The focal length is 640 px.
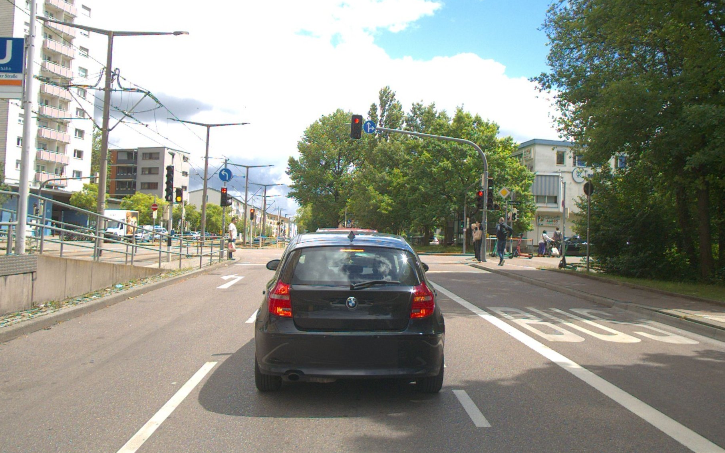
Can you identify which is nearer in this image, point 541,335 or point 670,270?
point 541,335

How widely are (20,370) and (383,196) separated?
2309 inches

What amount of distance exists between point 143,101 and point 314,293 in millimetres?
25737

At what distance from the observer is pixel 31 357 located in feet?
24.0

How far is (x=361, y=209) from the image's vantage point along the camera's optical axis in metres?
71.3

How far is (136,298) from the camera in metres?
13.0

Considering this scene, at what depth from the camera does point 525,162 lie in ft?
213

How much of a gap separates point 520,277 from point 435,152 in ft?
134

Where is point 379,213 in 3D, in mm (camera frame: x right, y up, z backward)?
(1725, 1299, -66754)

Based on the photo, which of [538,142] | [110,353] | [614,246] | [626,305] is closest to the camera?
[110,353]

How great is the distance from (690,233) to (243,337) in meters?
20.4

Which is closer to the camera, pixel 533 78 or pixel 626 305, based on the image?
pixel 626 305

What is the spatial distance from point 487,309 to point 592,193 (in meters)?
10.6

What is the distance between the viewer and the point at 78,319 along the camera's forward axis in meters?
10.1

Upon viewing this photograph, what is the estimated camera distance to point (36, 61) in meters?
9.99

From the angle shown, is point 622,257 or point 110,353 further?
point 622,257

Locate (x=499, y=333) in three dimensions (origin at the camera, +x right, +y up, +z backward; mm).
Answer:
(2012, -1494, -9486)

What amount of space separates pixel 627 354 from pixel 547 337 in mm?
1282

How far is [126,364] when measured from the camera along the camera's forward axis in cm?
687

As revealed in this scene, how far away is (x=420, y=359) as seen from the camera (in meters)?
5.34

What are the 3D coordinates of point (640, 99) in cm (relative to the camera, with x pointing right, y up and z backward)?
(612, 267, -1419)

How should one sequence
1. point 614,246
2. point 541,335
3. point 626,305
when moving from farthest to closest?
point 614,246, point 626,305, point 541,335

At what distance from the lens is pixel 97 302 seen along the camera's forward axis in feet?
36.9
